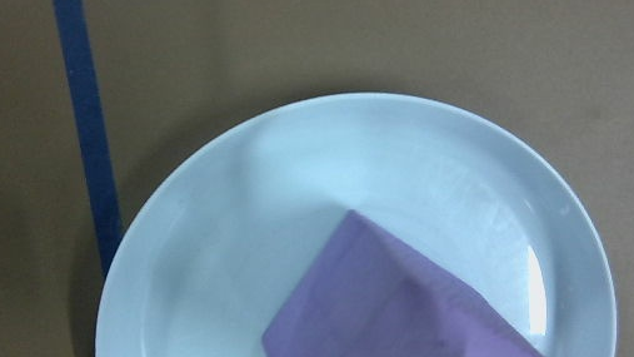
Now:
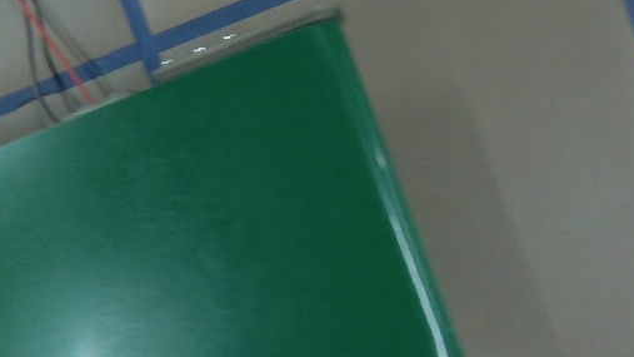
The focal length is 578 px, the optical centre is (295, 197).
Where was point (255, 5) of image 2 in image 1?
out of view
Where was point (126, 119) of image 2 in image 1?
out of view
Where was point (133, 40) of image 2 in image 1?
out of view
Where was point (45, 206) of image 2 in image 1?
out of view
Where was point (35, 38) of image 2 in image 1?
out of view
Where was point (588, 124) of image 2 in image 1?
out of view
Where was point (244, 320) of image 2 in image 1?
out of view
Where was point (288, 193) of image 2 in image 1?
out of view
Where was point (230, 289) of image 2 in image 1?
out of view
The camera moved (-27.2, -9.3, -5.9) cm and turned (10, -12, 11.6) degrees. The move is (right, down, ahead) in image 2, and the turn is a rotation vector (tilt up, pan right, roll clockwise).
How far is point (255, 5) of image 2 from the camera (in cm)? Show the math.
In image 1: out of view, so can't triangulate
Depth by eye ≈ 30.6 cm
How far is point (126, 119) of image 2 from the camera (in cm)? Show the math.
In image 1: out of view, so can't triangulate
Depth by eye ≈ 24.4 cm
